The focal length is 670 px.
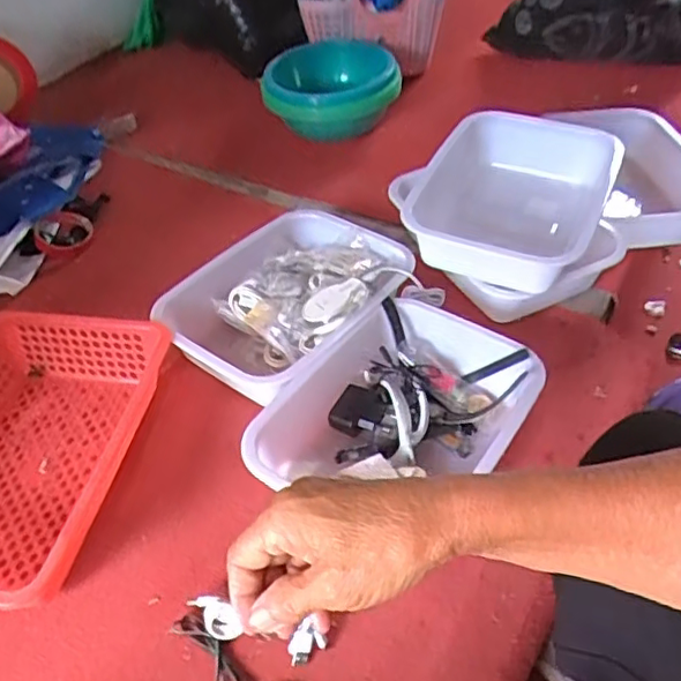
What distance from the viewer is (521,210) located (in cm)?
93.4

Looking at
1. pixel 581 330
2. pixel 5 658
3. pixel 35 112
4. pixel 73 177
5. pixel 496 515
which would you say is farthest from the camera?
pixel 35 112

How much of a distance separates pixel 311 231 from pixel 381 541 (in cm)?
66.0

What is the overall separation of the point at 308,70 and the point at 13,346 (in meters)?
0.711

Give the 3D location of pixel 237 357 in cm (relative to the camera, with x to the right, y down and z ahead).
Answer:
(-12.6, 2.0, 81.9)

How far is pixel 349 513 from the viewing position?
0.306 metres

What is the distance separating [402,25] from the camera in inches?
46.89

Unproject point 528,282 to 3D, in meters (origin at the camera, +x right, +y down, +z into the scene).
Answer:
(0.210, -0.065, 0.750)

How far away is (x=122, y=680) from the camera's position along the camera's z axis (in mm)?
558

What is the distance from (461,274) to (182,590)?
0.458 m

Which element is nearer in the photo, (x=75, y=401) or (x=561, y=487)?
(x=561, y=487)

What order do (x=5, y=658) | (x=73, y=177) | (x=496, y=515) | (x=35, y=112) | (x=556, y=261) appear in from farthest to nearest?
(x=35, y=112), (x=73, y=177), (x=556, y=261), (x=5, y=658), (x=496, y=515)

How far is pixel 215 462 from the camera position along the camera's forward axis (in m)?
0.715

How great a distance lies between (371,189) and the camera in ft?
4.260

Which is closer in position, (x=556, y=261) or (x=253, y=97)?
(x=556, y=261)

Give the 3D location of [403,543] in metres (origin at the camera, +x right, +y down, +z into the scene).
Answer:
(0.028, 0.090, 0.297)

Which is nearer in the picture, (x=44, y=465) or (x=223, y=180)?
(x=44, y=465)

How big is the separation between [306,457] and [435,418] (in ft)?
0.478

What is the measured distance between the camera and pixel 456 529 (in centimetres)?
30.1

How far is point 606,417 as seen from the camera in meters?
0.764

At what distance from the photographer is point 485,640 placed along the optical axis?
0.586 metres

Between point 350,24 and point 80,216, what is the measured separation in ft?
1.963

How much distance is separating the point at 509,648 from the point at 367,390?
0.951ft
